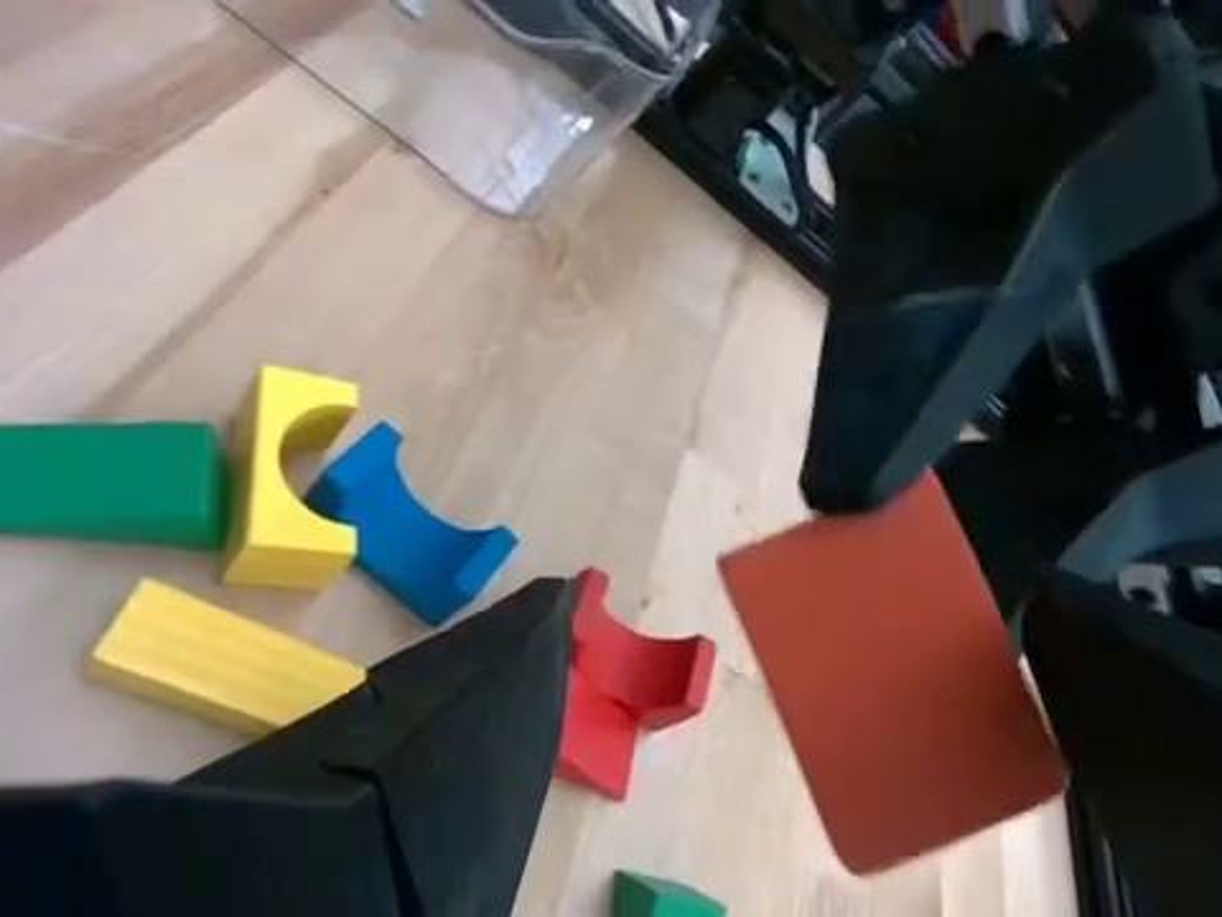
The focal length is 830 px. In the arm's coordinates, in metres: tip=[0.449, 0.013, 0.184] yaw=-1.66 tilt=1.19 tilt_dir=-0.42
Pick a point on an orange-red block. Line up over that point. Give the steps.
Orange-red block: pixel (922, 742)
Going straight down, the gripper lands at: (803, 601)
Gap right in the picture ≈ 0.013 m
Gap up in the picture ≈ -0.018 m
Picture right, in the arm's axes = (cos(yaw), sin(yaw)) = (cos(-1.66), sin(-1.66)) = (-0.089, -0.996)
Picture up, in the arm's axes = (-sin(yaw), cos(yaw)) = (0.996, -0.089)
Move = gap right · picture right + gap up · picture up = 0.013 · (-0.089, -0.996) + (-0.018) · (0.996, -0.089) = (-0.019, -0.011) m
Goal = tip + move = (0.449, 0.013) + (-0.019, -0.011) = (0.430, 0.002) m
Distance to move = √((-0.019)² + (-0.011)²) = 0.022 m
Lined up to begin with (within 0.02 m)? 0.022 ≥ 0.02, so no
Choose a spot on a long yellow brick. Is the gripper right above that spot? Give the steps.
Long yellow brick: pixel (182, 650)
Going straight down, the gripper lands at: (803, 601)
Gap right in the picture ≈ -0.056 m
Gap up in the picture ≈ 0.044 m (measured parallel to the ground, though from here the point appears below the landing spot)
Picture right, in the arm's axes = (cos(yaw), sin(yaw)) = (cos(-1.66), sin(-1.66)) = (-0.089, -0.996)
Picture up, in the arm's axes = (-sin(yaw), cos(yaw)) = (0.996, -0.089)
Move = gap right · picture right + gap up · picture up = -0.056 · (-0.089, -0.996) + 0.044 · (0.996, -0.089) = (0.049, 0.052) m
Goal = tip + move = (0.449, 0.013) + (0.049, 0.052) = (0.498, 0.065) m
Distance to move = √(0.049² + 0.052²) = 0.071 m
Lined up (within 0.02 m)? 0.071 ≥ 0.02, so no
